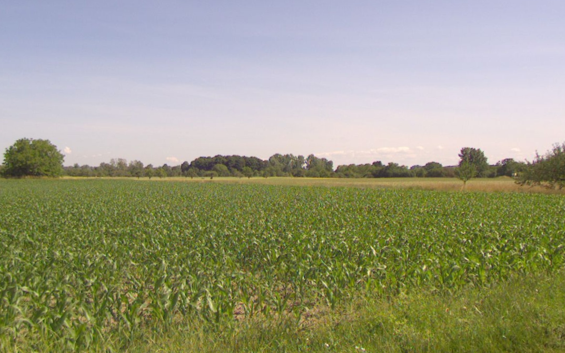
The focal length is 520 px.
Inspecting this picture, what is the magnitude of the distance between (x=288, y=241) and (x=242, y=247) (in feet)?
3.67

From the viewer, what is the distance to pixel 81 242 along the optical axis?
1224 cm

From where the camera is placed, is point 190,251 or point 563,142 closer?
point 190,251

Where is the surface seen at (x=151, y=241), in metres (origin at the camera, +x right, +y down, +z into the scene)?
(-3.24, 1.54, 12.46)

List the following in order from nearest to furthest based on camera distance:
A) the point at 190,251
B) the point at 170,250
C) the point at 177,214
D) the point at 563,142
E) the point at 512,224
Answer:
the point at 190,251 → the point at 170,250 → the point at 512,224 → the point at 177,214 → the point at 563,142

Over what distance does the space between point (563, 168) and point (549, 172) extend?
4.03 ft

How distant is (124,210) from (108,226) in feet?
27.4

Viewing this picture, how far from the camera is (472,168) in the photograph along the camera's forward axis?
7077 centimetres

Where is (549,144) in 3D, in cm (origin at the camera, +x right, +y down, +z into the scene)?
(2804, -336, 6015)

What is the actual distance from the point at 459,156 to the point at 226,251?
64524 mm

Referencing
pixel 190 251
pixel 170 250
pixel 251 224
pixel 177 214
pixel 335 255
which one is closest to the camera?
pixel 335 255

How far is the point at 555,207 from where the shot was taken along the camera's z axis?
95.8 ft

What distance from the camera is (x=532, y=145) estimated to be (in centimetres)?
6009

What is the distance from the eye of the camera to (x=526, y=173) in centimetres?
6127

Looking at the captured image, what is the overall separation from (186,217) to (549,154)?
50.9 metres

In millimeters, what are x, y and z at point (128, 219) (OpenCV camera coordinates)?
(-6217, 1675, 20224)

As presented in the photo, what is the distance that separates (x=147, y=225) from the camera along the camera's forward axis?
57.6 ft

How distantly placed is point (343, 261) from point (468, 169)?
212 feet

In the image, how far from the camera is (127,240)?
13714 millimetres

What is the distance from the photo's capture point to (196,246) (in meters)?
12.1

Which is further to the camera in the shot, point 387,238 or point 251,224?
point 251,224

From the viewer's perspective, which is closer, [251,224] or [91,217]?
[251,224]

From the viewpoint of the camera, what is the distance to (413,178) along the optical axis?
71.0 metres
